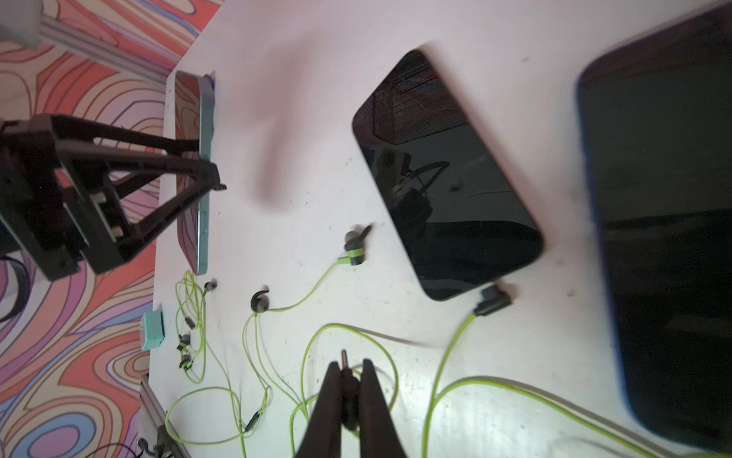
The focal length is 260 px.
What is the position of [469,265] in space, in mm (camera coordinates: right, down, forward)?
(68, 20, 151)

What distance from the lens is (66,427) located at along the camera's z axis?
1.815ft

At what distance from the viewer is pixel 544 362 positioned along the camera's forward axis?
12.8 cm

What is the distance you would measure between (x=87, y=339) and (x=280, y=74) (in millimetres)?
713

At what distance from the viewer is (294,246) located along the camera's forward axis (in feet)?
0.88

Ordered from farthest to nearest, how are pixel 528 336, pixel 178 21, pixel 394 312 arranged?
1. pixel 178 21
2. pixel 394 312
3. pixel 528 336

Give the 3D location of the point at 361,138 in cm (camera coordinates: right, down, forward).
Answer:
(0.7, -6.8, 20.8)

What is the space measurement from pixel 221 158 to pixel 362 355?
35.3 centimetres

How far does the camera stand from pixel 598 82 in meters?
0.12

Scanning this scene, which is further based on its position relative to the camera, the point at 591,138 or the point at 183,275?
the point at 183,275

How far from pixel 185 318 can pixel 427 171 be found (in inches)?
19.24

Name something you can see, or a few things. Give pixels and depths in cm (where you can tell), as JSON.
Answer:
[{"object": "free plug", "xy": [344, 358]}, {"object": "earbud", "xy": [354, 245], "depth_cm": 20.4}]

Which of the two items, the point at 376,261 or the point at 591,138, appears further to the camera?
the point at 376,261

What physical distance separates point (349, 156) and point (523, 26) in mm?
137

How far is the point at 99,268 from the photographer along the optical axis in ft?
0.51

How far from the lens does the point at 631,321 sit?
0.10 m

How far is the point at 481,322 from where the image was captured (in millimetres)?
149

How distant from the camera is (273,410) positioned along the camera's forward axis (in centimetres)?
27.6
